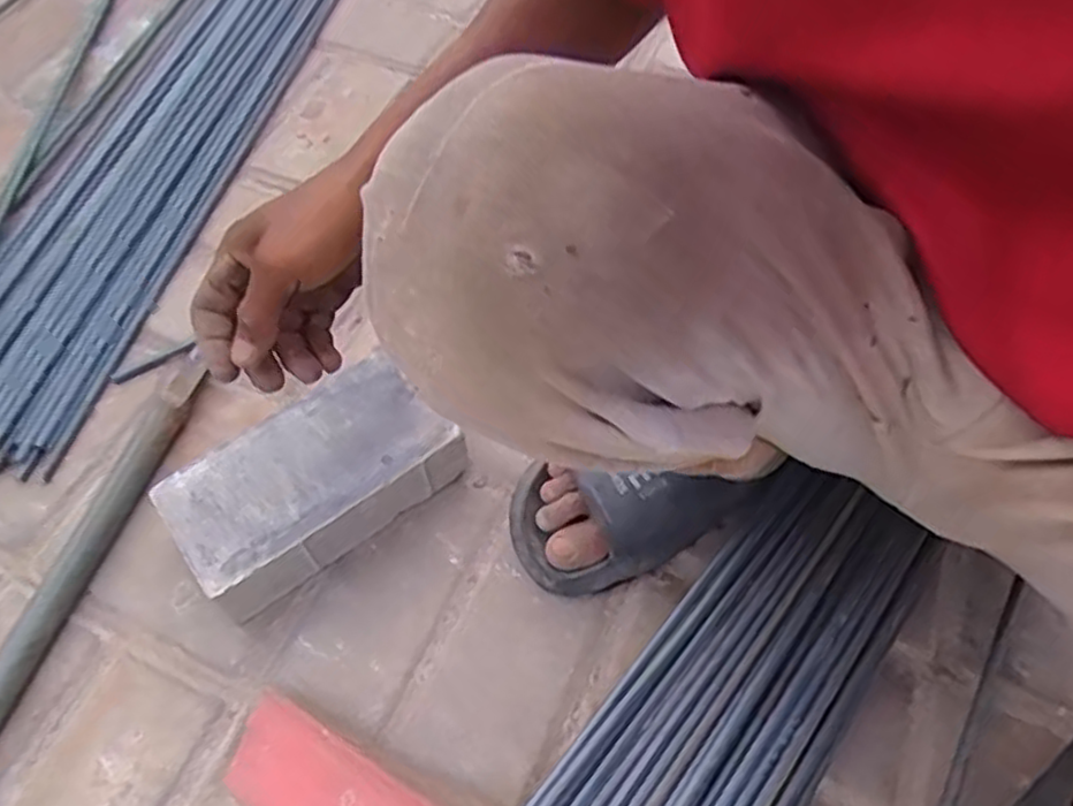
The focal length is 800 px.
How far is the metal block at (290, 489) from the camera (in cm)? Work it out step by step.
Endpoints: (199, 587), (450, 421)
Real size ~ 22.4 cm
Apparent size = sqrt((450 - 199)**2 + (587 - 421)**2) = 301 px
Distance from the camera = focal length * real size / apparent size = 800 * 22.4 / 301 = 59.5 cm
